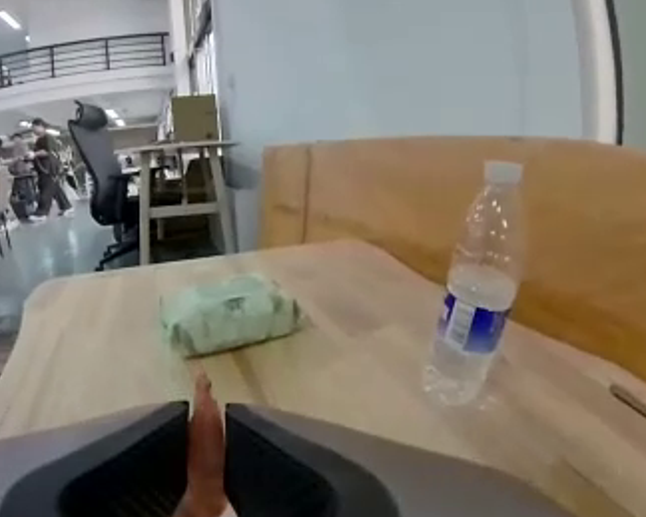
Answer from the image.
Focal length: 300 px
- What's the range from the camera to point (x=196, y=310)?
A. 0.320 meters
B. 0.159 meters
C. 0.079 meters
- A
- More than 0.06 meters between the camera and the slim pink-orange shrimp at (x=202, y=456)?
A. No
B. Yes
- B
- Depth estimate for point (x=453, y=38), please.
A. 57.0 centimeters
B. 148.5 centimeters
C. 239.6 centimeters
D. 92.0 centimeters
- A
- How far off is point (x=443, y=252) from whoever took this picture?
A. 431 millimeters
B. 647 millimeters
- B
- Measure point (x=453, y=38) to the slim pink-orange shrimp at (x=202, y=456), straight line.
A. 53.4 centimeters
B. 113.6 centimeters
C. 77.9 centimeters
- C
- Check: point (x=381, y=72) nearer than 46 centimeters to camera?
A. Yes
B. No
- B
